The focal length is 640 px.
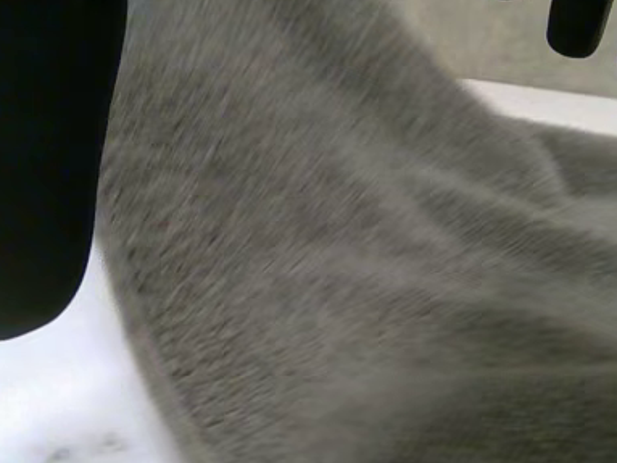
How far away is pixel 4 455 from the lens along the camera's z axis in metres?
0.27

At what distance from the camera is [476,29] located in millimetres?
798

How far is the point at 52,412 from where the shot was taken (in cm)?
29.0

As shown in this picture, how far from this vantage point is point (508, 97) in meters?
0.72

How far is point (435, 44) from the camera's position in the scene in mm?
847

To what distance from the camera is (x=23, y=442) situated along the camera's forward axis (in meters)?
0.28

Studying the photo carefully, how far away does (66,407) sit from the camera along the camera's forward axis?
0.955ft

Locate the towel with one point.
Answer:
(476, 376)

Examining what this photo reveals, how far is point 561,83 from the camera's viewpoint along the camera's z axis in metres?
0.73
